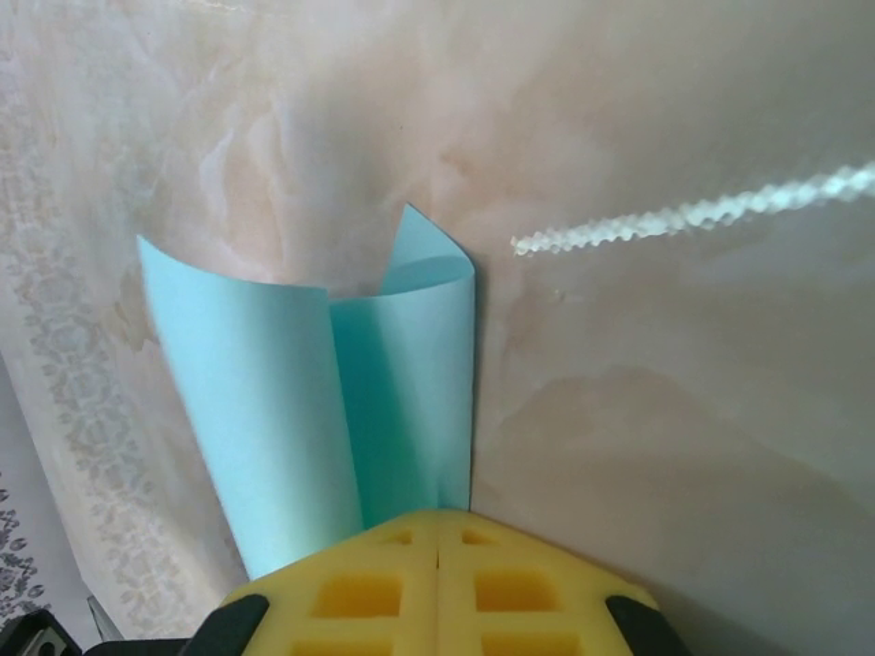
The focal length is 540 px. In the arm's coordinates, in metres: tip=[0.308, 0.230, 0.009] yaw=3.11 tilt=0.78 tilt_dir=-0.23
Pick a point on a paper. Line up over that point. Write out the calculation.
Paper: at (330, 409)
Spot straight below the gripper: (448, 532)
Offset right in the picture ≈ -0.005 m
Offset up in the picture ≈ 0.029 m
Picture right, in the arm's axes = (cos(yaw), sin(yaw)) = (cos(3.11), sin(3.11)) = (-1.000, 0.032)
Picture up, in the arm's axes = (-sin(yaw), cos(yaw)) = (-0.032, -1.000)
Move = offset right · picture right + offset up · picture up = -0.005 · (-1.000, 0.032) + 0.029 · (-0.032, -1.000) = (0.004, -0.029) m
Goal = tip + move = (0.308, 0.230) + (0.004, -0.029) = (0.312, 0.201) m
Length of the move = √(0.004² + (-0.029)²) = 0.029 m
Lined up already (within 0.02 m)? 0.029 ≥ 0.02, so no
